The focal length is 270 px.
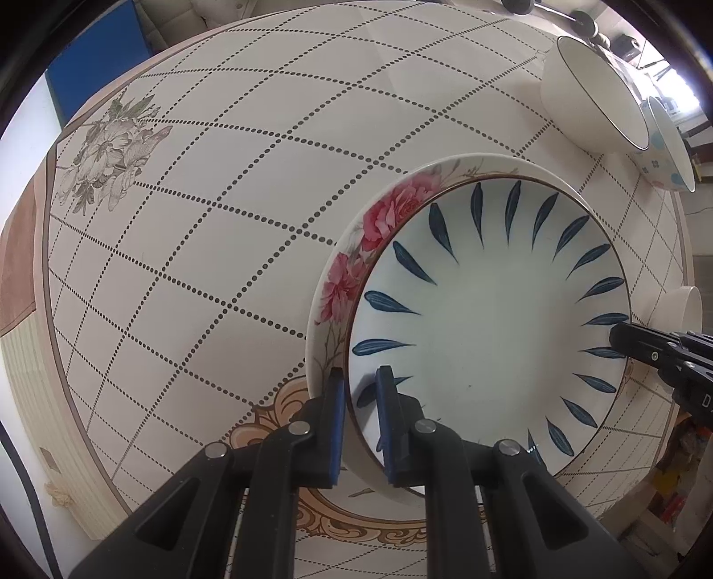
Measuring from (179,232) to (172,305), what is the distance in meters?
0.05

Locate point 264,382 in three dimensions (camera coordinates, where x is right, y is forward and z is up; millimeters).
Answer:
(-60, 161, -51)

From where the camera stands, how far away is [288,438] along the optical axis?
0.07 metres

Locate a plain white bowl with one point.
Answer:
[682,307]

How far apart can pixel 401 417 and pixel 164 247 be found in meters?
0.18

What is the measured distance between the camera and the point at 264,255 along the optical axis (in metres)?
0.15

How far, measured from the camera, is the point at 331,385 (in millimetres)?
104

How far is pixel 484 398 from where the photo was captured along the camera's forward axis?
14.0 cm

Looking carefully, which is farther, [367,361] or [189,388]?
[189,388]

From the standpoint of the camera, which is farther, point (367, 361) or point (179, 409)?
point (179, 409)

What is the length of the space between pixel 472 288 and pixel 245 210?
0.461 ft

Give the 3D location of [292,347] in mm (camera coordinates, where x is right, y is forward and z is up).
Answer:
(-40, 160, -27)

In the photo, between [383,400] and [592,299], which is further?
[592,299]

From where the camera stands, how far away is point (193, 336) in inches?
6.24

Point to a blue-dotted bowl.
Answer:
(669, 152)

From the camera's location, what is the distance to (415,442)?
7.1cm

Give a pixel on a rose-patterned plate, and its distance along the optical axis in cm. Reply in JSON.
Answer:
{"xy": [357, 263], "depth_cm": 11.3}

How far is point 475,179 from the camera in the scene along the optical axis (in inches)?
4.25

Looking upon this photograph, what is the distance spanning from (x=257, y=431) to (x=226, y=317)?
0.08 metres

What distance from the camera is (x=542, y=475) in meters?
0.05
